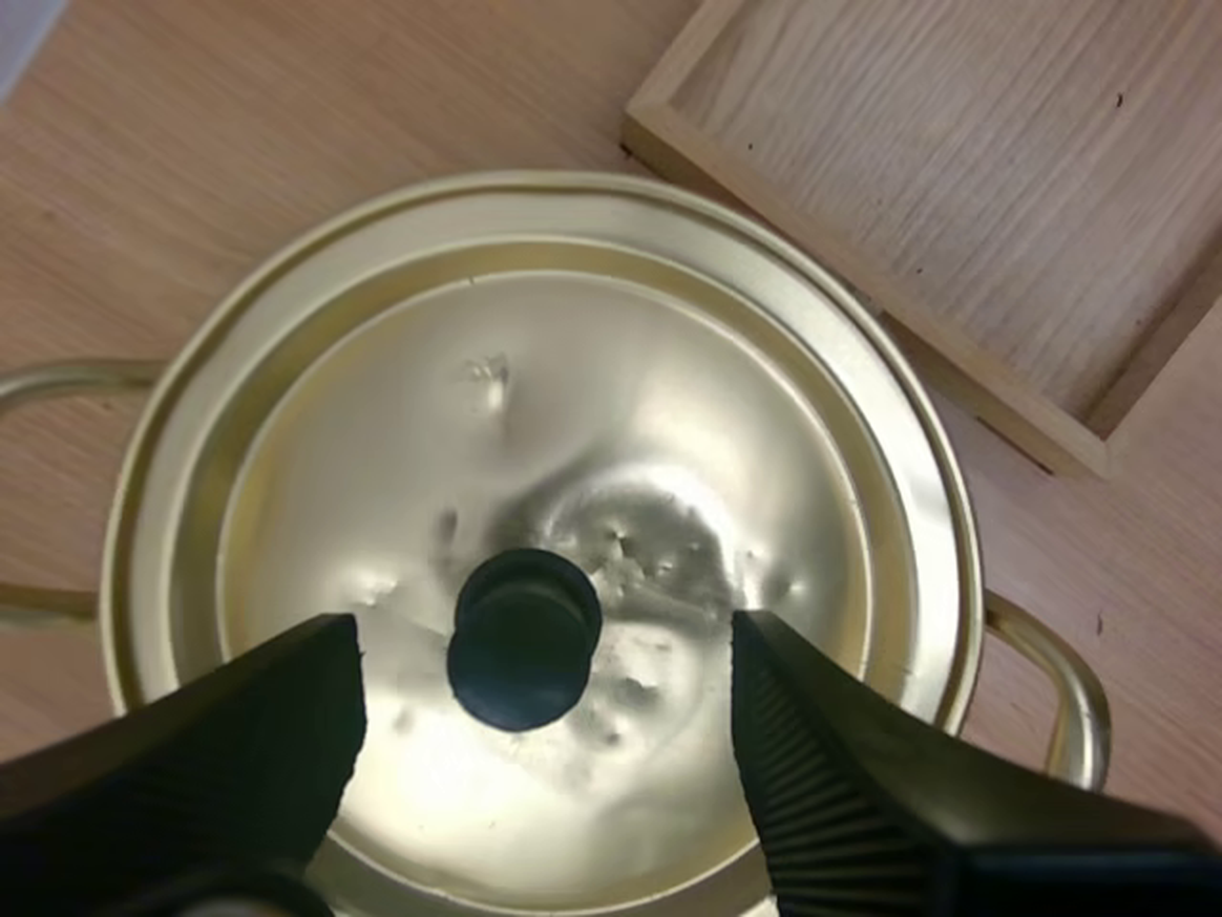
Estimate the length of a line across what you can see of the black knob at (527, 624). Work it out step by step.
Actual size: about 3.3 cm
Edges: (506, 730), (542, 550)
Apparent size = sqrt((542 - 506)^2 + (730 - 550)^2) = 184 px
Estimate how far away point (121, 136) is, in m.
0.205
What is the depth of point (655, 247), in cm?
13.6
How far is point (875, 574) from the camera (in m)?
0.145
